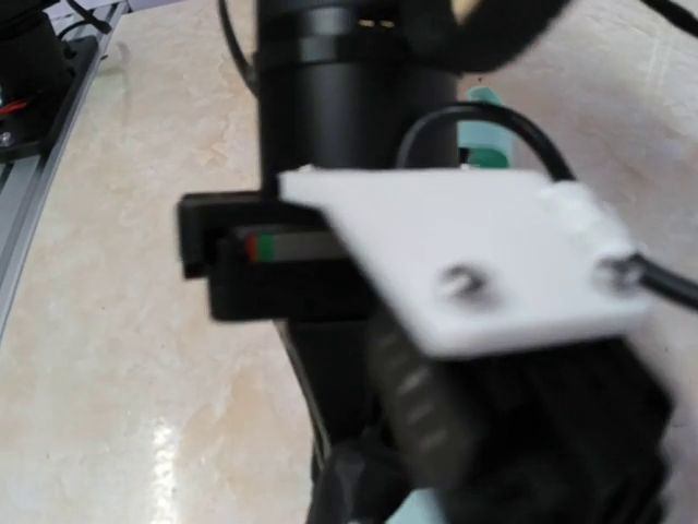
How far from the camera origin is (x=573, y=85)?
1.217 feet

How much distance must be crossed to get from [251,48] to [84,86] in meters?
0.15

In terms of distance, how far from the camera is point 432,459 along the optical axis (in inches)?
2.71

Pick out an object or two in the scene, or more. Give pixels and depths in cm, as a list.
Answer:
- umbrella (482, 145): 29.5 cm

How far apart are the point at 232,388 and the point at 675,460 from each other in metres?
0.18

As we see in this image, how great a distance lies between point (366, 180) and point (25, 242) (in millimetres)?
292

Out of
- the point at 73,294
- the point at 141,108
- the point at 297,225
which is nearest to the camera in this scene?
the point at 297,225

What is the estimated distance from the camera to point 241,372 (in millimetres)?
235

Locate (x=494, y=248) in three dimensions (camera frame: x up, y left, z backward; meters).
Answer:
(0.002, -0.022, -0.081)

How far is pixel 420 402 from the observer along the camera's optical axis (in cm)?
7.3

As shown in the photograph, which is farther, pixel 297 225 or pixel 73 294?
pixel 73 294

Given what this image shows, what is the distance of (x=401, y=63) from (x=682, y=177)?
0.25 m

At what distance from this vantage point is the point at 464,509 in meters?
0.06

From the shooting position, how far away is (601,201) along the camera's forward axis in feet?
0.94

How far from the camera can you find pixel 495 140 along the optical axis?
29.6 cm

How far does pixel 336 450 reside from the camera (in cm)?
14.0

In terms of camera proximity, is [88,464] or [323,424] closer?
[323,424]

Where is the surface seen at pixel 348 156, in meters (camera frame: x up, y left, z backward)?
(0.025, -0.001, -0.132)
